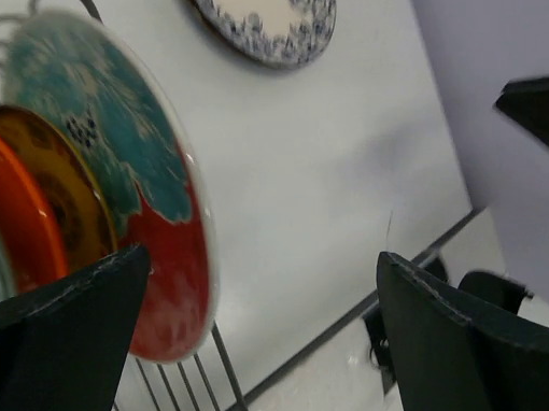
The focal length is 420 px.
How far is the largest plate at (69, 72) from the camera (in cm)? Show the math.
Real size ≈ 18.7 cm
Edges: (43, 13), (205, 335)
Size in pixels = sqrt((205 - 43)^2 + (335 - 13)^2) = 360 px
Depth = focal length * real size / size in pixels = 420 * 18.7 / 360 = 21.8 cm
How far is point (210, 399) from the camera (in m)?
0.41
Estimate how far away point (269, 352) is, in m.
0.45
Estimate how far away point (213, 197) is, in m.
0.43
